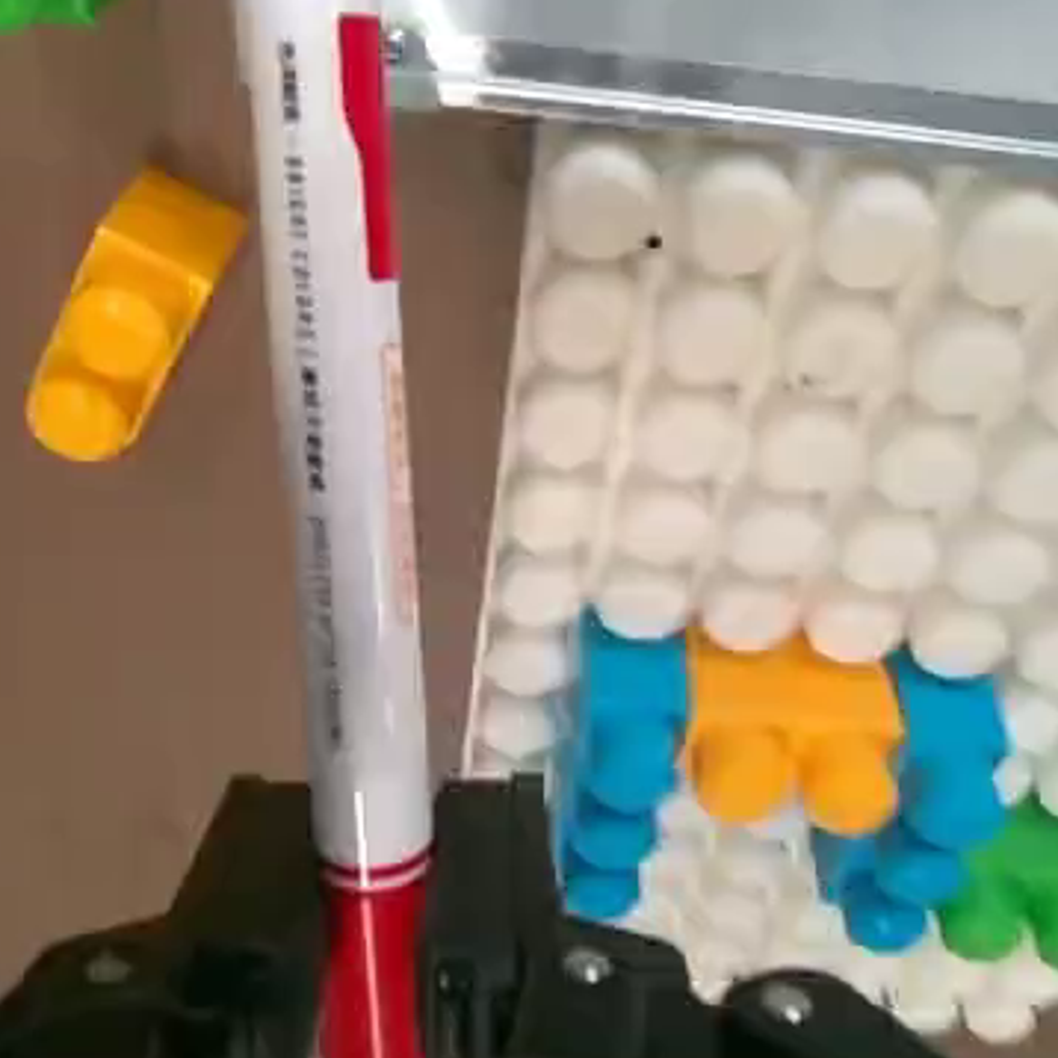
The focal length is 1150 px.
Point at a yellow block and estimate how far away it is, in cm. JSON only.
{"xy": [164, 246], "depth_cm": 28.4}
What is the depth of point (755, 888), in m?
0.43
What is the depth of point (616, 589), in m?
0.34
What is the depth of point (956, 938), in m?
0.37
